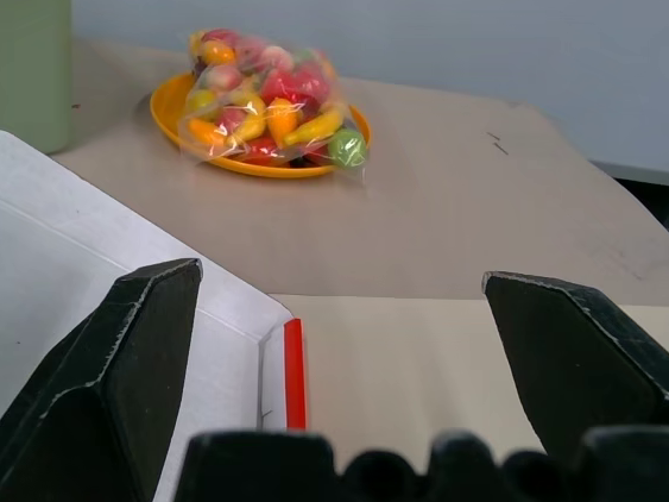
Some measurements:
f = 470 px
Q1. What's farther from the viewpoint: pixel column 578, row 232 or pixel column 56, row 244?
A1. pixel column 578, row 232

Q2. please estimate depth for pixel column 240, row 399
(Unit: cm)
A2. 19.8 centimeters

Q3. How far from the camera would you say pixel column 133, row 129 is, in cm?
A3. 37.7 centimeters

